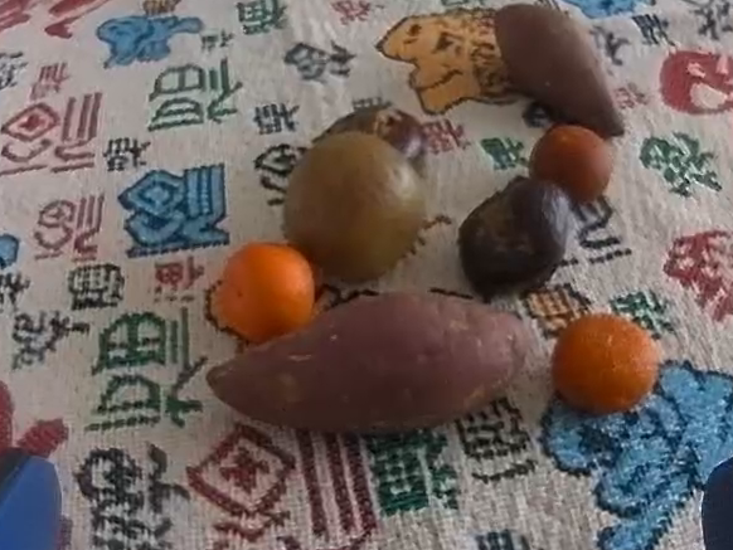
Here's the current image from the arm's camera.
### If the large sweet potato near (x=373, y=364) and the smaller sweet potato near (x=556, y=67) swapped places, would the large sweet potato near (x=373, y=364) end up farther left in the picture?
No

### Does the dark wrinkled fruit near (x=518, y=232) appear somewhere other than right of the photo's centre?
No

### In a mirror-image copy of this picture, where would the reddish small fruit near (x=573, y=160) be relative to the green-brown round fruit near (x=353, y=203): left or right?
Left

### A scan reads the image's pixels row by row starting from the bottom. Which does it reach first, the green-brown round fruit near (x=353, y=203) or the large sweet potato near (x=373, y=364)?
The large sweet potato

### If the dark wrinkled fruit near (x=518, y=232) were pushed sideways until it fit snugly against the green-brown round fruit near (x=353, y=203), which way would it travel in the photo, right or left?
Left

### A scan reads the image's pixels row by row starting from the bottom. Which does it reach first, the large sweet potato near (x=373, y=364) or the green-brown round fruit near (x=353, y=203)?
The large sweet potato

